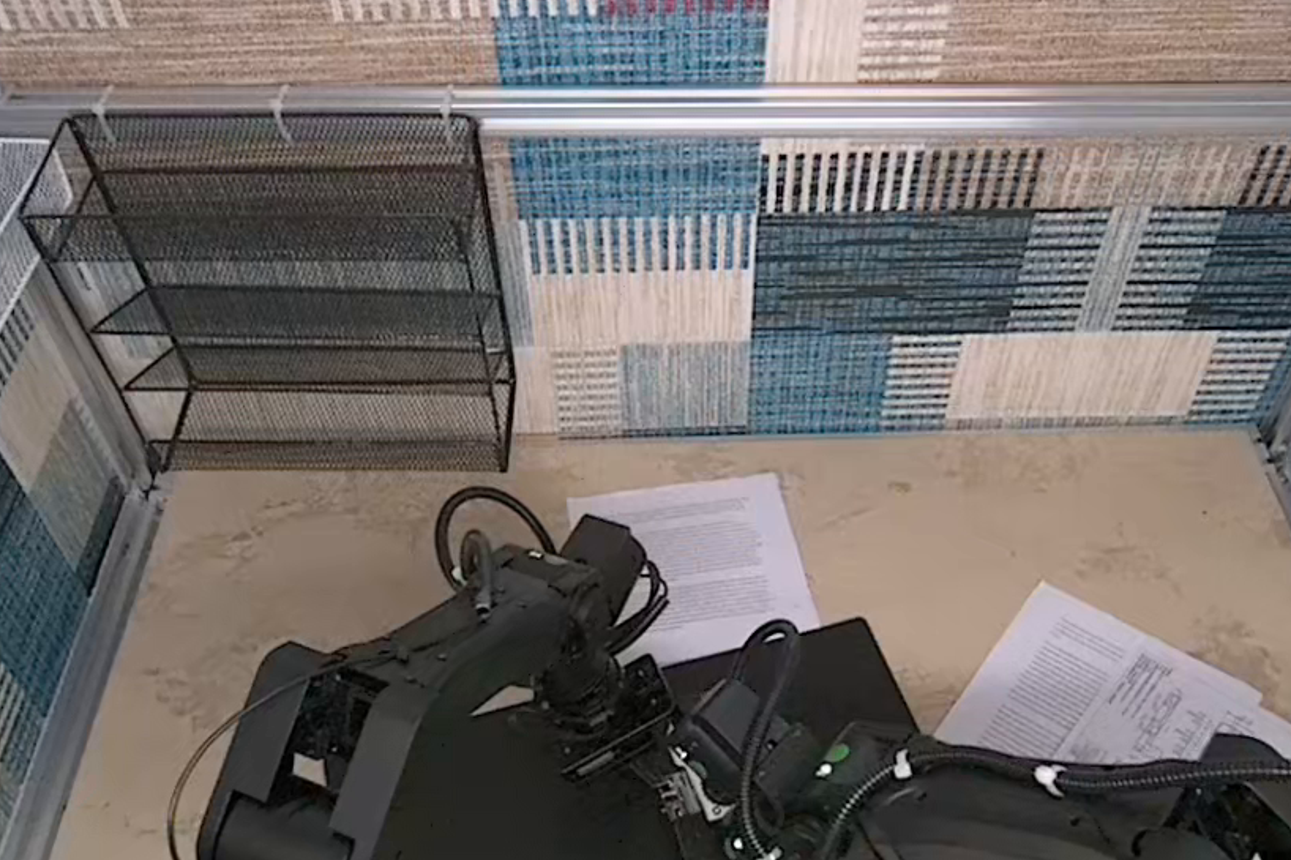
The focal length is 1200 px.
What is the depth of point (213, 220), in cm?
105.8
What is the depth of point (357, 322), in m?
1.151
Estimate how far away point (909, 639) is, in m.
1.076
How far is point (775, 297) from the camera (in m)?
1.149
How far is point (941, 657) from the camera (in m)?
1.065
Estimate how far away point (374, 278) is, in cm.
111.8
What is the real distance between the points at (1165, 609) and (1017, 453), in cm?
21.9
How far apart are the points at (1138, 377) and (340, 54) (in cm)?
82.4
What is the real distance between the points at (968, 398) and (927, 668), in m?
0.341
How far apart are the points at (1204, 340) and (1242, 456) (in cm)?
13.2
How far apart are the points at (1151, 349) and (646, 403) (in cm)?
51.1
